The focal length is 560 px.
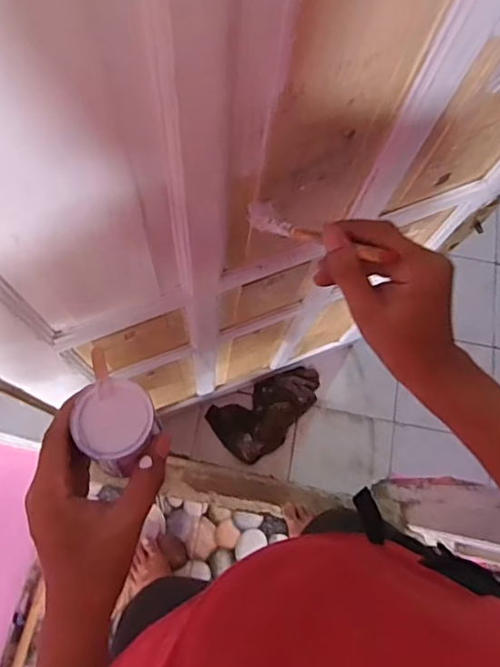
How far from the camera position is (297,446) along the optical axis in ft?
6.00

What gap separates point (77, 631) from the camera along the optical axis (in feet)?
1.21

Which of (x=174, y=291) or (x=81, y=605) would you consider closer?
(x=81, y=605)

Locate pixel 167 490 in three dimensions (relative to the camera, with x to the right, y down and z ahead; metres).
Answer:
(-0.209, 0.376, 1.405)

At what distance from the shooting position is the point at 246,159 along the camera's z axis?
47.7cm

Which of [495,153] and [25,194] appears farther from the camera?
[495,153]

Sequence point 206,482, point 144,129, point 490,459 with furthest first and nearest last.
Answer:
point 206,482, point 490,459, point 144,129

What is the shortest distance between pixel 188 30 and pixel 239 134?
140 millimetres

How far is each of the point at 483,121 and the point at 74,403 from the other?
50.7cm

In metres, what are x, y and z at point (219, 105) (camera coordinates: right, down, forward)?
(-0.023, -0.162, 0.381)

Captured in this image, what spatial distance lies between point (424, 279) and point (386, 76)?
0.17m

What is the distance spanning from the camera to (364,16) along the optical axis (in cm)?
36.7

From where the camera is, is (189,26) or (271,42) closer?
(189,26)

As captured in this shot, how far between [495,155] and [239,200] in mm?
375

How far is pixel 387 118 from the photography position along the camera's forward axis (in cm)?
50.6

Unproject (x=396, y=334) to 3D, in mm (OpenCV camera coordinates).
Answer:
(104, -2, 414)

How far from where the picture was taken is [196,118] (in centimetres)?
38.1

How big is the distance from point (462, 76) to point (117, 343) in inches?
21.74

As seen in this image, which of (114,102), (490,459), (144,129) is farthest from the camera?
(490,459)

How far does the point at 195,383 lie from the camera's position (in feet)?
4.98

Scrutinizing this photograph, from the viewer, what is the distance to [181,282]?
698 millimetres

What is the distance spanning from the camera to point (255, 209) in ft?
1.63

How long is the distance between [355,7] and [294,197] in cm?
24.4
